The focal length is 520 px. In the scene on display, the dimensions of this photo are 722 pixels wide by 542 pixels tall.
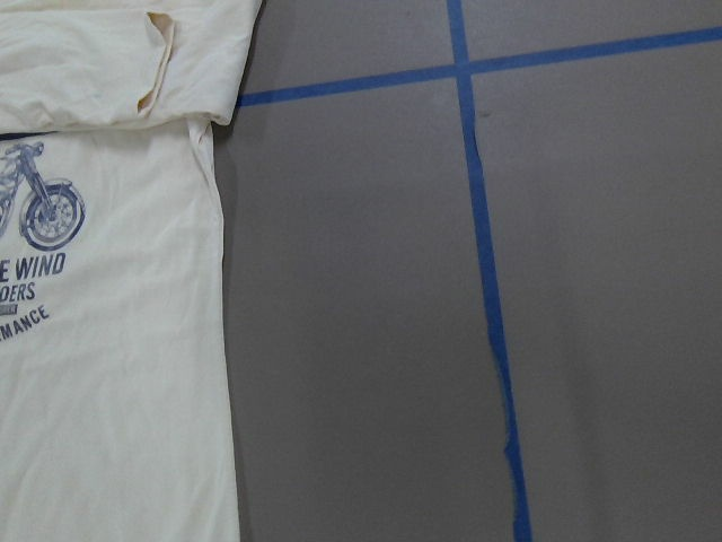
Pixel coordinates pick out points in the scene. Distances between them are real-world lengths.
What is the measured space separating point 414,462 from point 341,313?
0.102 metres

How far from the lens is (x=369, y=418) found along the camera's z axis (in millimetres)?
323

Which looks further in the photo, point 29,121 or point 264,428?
point 29,121

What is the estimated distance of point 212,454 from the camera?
1.082ft

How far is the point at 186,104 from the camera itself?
14.71 inches

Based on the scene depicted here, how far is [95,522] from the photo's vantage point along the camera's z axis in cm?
32.8

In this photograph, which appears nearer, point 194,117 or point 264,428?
point 264,428

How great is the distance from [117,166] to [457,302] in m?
0.266

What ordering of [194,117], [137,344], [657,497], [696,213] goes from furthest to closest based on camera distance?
1. [194,117]
2. [137,344]
3. [696,213]
4. [657,497]

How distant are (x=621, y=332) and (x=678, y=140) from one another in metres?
0.132

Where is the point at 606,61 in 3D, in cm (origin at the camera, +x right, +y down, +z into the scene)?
(16.5, -14.1, 35.3)

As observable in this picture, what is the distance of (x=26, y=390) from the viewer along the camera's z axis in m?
0.354

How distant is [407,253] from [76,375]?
238 mm

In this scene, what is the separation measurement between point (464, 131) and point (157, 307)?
0.241m

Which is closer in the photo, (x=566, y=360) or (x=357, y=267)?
(x=566, y=360)

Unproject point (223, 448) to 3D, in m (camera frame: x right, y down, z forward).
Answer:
(-0.088, 0.113, 0.330)

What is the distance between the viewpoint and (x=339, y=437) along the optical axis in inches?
12.71

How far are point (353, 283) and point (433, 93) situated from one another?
146 millimetres

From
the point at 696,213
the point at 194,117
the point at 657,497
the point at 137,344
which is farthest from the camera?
the point at 194,117

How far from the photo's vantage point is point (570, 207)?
334mm

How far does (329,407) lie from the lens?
32.8 cm

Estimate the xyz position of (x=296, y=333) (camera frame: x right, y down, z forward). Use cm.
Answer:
(-4.3, 4.2, 34.1)

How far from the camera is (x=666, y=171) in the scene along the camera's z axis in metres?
0.332
